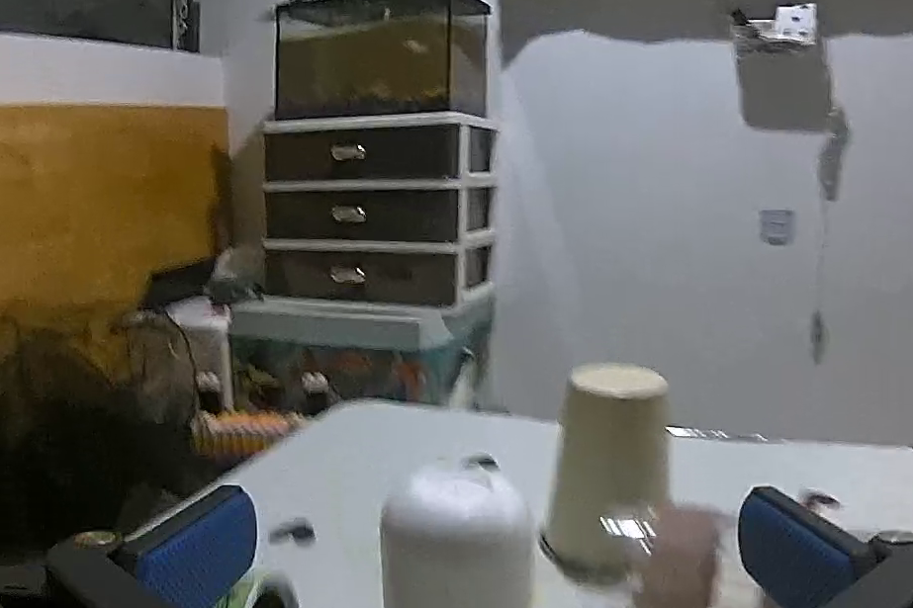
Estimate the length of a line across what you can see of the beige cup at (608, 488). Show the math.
Physical size ≈ 12.2 cm
Edge pixels: (594, 575), (630, 366)
Apparent size = sqrt((630 - 594)^2 + (575 - 366)^2) = 212 px
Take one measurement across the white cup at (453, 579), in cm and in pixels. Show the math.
Physical size ≈ 5.8 cm
Edge pixels: (382, 579), (531, 579)
Apparent size = 531 - 382 = 149 px
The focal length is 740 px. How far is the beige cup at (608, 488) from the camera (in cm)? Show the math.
Depth = focal length * physical size / apparent size = 740 * 12.2 / 212 = 42.6 cm
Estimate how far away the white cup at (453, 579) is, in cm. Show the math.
Depth = focal length * physical size / apparent size = 740 * 5.8 / 149 = 28.8 cm
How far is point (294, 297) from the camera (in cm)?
111.9
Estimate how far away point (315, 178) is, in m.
1.073
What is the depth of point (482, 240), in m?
1.173
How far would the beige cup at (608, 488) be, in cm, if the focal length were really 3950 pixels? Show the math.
Depth = focal length * physical size / apparent size = 3950 * 12.2 / 212 = 227.3 cm
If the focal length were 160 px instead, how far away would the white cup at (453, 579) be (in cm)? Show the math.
Depth = focal length * physical size / apparent size = 160 * 5.8 / 149 = 6.2 cm
